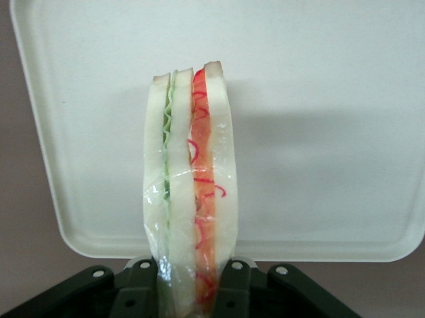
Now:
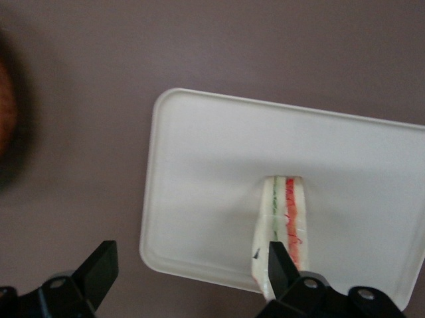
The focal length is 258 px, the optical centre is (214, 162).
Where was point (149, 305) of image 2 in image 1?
hidden
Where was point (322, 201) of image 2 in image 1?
[298, 122]
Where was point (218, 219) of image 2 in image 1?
hidden
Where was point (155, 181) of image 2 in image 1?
[55, 136]
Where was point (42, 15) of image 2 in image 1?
out of view
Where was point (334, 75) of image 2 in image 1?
out of view
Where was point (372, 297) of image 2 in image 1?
on the gripper
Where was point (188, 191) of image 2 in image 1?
[107, 142]
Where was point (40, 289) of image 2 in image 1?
on the gripper
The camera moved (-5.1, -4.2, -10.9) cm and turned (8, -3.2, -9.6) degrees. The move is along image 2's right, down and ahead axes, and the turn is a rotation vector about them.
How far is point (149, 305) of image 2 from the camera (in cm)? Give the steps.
Match in image 1: hidden, so can't triangulate
Depth ≈ 40.7 cm
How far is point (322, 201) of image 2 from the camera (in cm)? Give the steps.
Match in image 1: (298, 122)
Lens distortion: small
Corrected for the turn = (298, 122) rotated by (-8, 3.2, 9.6) degrees = (316, 174)
Shift in y = 174 - 201 = -27 px
Pixels from centre = 174 - 162 = 12 px
Depth = (focal length × move down - pixels from centre × move ahead) / shift = (258 × (-4.2) - 12 × (-10.9)) / (-27) = (-1083.6 - (-130.8)) / (-27) = -952.8 / (-27) = 35.3 cm
